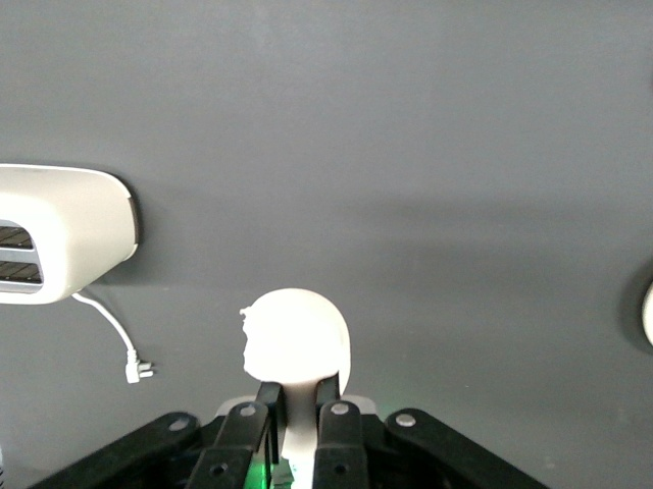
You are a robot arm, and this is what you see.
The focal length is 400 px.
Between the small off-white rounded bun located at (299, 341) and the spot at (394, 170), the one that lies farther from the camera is the spot at (394, 170).
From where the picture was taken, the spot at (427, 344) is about 0.610 m away.
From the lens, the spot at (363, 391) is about 0.651 m away.
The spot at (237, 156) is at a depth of 0.523 m.
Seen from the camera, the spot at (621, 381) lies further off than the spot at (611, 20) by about 0.170 m.
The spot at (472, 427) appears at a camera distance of 0.662 m.
